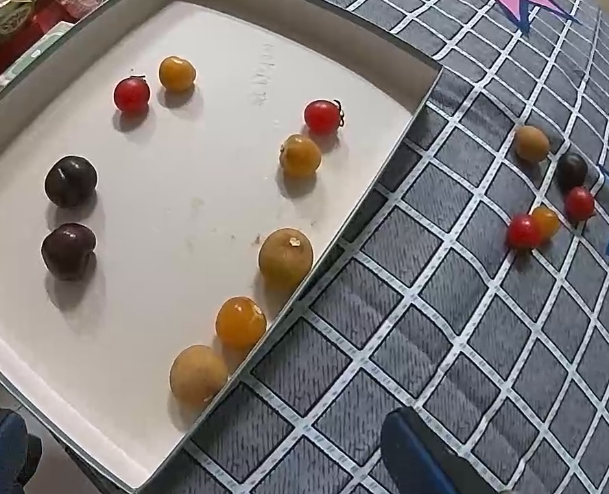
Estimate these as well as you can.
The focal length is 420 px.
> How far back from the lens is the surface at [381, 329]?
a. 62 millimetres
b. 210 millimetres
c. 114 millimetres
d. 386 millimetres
b
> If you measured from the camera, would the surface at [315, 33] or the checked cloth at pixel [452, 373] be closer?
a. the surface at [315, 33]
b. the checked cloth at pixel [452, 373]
b
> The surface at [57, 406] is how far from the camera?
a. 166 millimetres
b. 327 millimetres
a
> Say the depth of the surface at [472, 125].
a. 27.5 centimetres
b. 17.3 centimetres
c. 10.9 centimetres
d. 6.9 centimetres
a
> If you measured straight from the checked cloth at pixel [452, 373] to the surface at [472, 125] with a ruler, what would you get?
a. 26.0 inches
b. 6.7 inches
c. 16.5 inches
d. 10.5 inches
b
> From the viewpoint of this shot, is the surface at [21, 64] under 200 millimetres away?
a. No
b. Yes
a
